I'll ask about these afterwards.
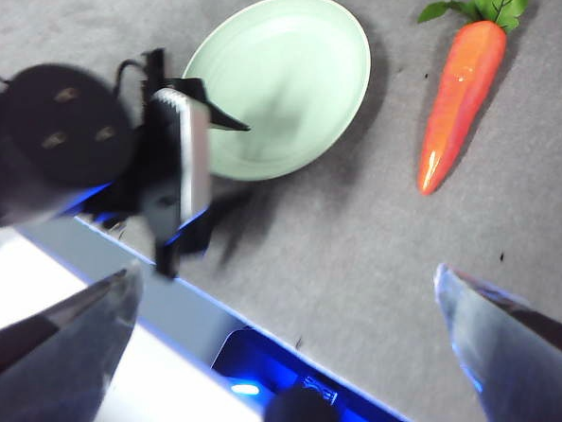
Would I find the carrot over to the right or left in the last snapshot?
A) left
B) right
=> B
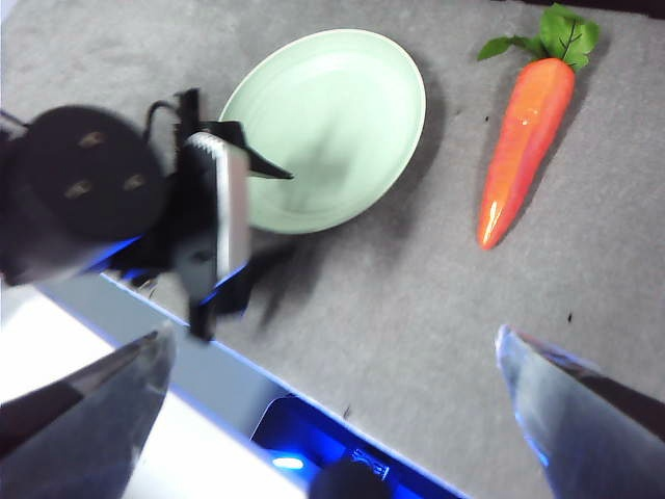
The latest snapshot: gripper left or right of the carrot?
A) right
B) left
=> B
